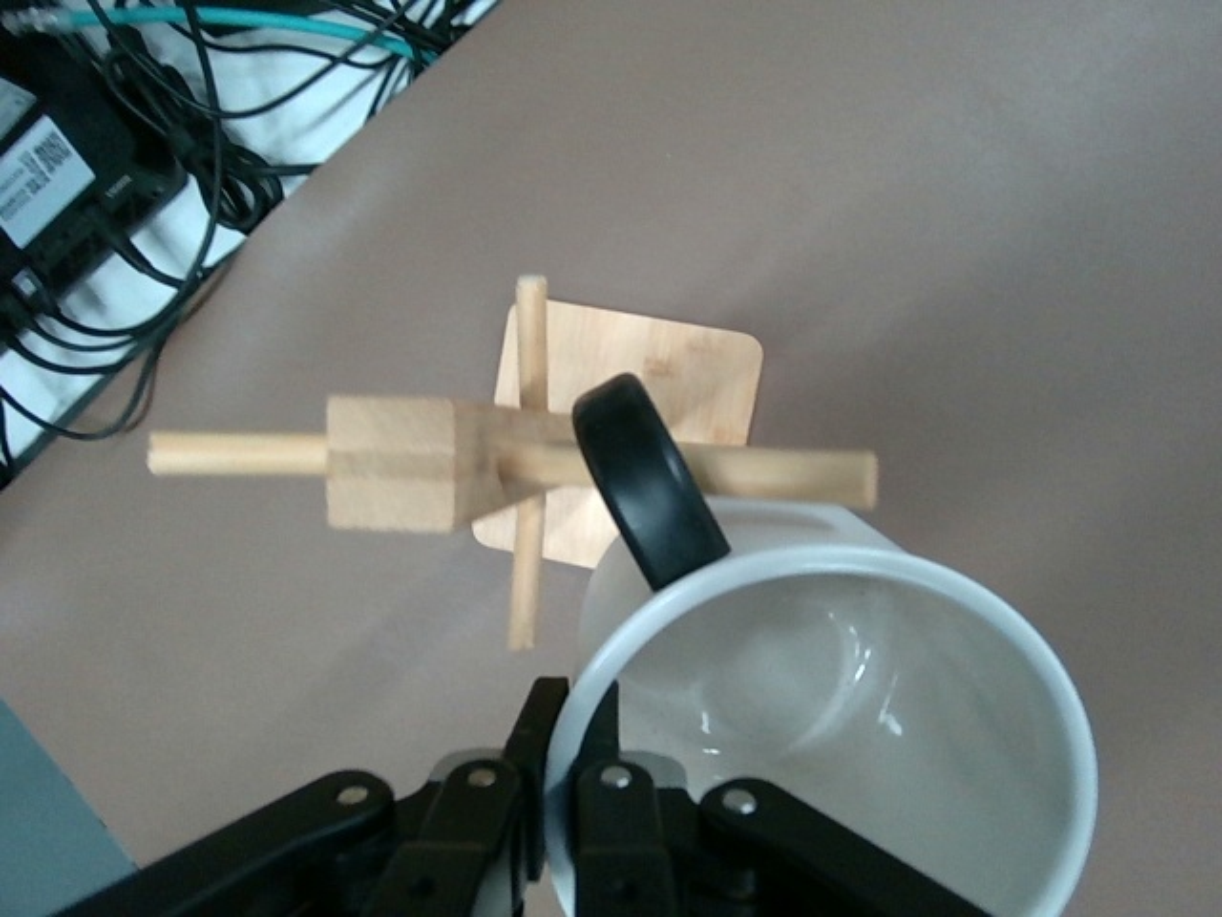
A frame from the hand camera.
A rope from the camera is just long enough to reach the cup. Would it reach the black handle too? yes
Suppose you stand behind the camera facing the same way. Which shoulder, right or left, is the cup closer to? right
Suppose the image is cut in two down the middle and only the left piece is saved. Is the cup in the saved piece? no
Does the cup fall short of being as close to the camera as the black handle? yes
